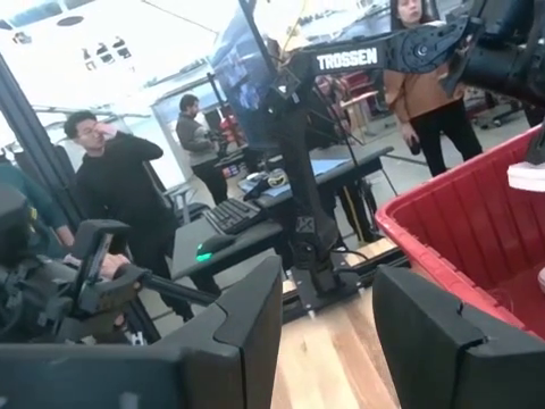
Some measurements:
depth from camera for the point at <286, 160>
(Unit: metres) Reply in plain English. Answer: In this image, the depth of the point at <286, 160> is roughly 0.644 m.
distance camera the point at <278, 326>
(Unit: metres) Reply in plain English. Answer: The image puts the point at <278, 326> at a depth of 0.095 m.
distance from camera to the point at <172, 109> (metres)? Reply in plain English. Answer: Seen from the camera, the point at <172, 109> lies at a depth of 4.330 m.
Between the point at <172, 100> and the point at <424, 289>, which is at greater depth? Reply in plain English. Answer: Given the point at <172, 100> and the point at <424, 289>, the farther one from the lens is the point at <172, 100>.
